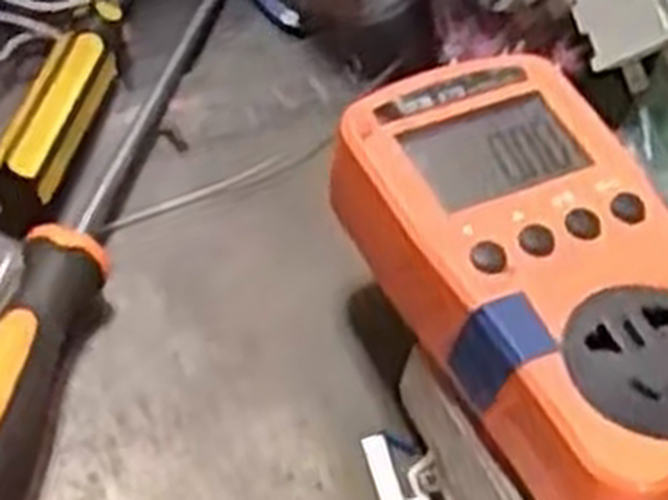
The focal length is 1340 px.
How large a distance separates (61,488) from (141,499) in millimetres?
21

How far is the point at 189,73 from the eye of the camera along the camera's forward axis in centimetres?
43.1

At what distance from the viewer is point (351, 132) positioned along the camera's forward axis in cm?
34.3

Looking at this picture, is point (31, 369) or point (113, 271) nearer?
point (31, 369)

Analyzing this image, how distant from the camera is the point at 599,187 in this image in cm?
34.2

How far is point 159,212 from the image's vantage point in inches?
15.87

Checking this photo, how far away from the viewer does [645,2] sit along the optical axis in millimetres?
424

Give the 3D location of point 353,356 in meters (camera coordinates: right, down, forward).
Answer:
(0.005, 0.030, 0.377)

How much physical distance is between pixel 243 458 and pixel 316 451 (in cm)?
2.0

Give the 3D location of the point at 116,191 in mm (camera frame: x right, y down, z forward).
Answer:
(-66, -18, 403)

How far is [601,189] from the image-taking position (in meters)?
0.341

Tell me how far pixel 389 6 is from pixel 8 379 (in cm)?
19.9

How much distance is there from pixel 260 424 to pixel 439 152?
0.286 ft

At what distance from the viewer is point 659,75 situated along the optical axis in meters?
0.441

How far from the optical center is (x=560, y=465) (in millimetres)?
306

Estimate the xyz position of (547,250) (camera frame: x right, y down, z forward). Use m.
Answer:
(0.051, 0.000, 0.329)

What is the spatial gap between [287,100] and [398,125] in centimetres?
9.5

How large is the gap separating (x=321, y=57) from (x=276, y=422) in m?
0.142

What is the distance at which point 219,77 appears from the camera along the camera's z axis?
1.428 feet
